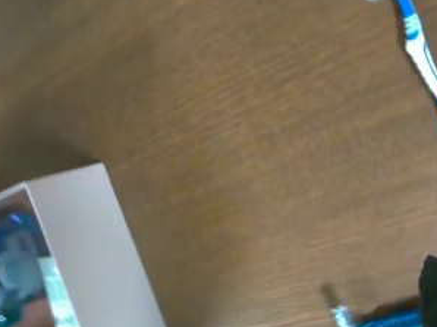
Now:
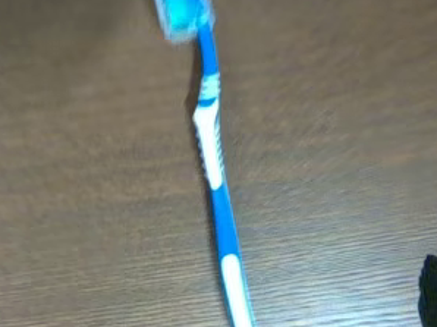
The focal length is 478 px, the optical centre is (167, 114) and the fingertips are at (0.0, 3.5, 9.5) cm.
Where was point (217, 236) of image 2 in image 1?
out of view
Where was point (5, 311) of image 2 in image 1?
[312, 216]
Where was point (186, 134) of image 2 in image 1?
[405, 63]
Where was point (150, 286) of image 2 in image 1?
[411, 180]
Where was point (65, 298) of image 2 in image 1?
[350, 200]
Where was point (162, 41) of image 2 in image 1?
[365, 3]
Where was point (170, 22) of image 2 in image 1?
out of view
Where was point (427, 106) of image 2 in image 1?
out of view
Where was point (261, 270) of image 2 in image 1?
out of view
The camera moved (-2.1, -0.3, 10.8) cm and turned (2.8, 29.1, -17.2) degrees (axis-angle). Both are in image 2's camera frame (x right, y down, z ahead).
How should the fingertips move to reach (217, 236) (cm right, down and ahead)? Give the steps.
In image 1: out of view, so can't triangulate
Estimated depth ≈ 22.0 cm
Right of the camera = (x − centre x) × depth ÷ focal length = (217 − 167) × 22.0 ÷ 478 = 2.3 cm
Down from the camera = (y − centre y) × depth ÷ focal length = (236 − 114) × 22.0 ÷ 478 = 5.6 cm
Offset = (right, down, depth) − fingertips = (2.3, 5.6, 22.0) − (0.0, 3.5, 9.5) = (2.3, 2.1, 12.5) cm
Between the fingers? no
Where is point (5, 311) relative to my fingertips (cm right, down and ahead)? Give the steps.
In image 1: (312, 216)
Lens distortion: small
With the camera's turn undone = (312, 216) rotated by (-2.8, -29.1, 17.2) degrees = (26, 242)
Disparity in y = 242 − 311 = -69 px
Pixels from centre = 242 − 114 = 128 px
Depth = (focal length × move down − pixels from centre × move ahead) ÷ disparity = (478 × (-0.3) − 128 × 10.8) ÷ (-69) = (-143.4 − 1382.4) ÷ (-69) = -1525.8 ÷ (-69) = 22.1 cm
Right of the camera = (x − centre x) × depth ÷ focal length = (5 − 167) × 22.1 ÷ 478 = -7.5 cm
Down from the camera = (y − centre y) × depth ÷ focal length = (311 − 114) × 22.1 ÷ 478 = 9.1 cm
Offset = (right, down, depth) − fingertips = (-7.5, 9.1, 22.1) − (0.0, 3.5, 9.5) = (-7.5, 5.6, 12.6) cm
Between the fingers? no
